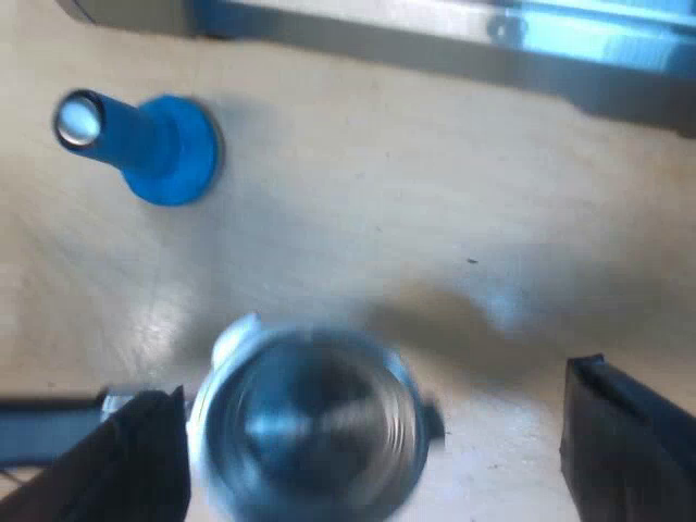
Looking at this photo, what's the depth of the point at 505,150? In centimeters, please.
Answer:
The camera is 27.6 centimeters from the point at 505,150.
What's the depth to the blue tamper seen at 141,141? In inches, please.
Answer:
Approximately 10.8 inches.
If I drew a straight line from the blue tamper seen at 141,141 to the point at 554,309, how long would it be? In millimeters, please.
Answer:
Approximately 182 millimeters.
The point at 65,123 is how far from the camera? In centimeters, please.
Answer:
About 25.5 centimeters from the camera.
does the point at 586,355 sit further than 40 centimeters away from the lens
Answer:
no
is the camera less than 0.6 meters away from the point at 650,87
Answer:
yes
